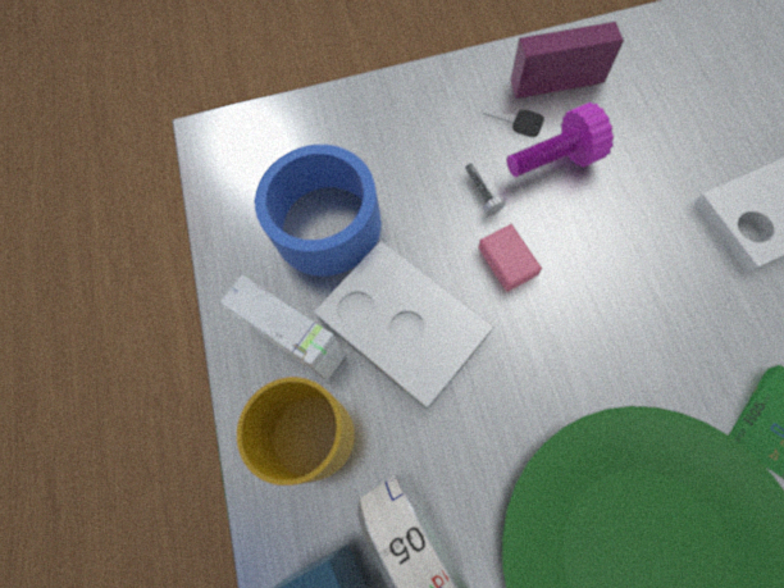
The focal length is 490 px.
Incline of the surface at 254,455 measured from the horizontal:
89°
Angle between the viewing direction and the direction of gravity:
21°
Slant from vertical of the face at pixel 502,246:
90°
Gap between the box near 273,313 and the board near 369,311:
0.7 cm
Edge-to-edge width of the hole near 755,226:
2.8 cm
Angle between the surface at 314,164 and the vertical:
0°
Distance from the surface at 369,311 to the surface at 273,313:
7.6 cm
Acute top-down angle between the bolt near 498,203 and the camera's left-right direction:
64°
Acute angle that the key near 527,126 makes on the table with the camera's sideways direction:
24°
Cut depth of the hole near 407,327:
0.6 cm
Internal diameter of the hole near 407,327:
2.7 cm
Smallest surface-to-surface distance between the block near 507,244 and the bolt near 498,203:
2.0 cm
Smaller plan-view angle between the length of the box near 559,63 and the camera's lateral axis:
10°
